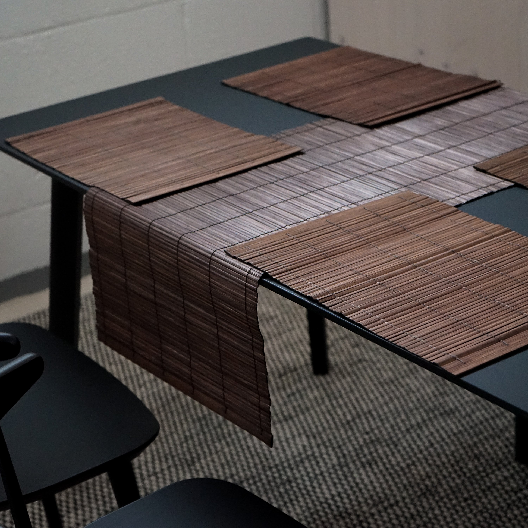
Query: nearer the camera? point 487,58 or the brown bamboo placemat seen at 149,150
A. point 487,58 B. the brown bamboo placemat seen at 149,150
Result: B
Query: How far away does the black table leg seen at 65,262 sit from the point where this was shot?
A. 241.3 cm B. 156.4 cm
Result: A
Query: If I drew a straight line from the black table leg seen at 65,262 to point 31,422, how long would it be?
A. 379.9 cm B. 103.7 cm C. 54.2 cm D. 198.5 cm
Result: C
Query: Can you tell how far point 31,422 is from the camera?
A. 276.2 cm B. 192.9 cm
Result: B
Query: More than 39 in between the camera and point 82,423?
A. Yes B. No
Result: A
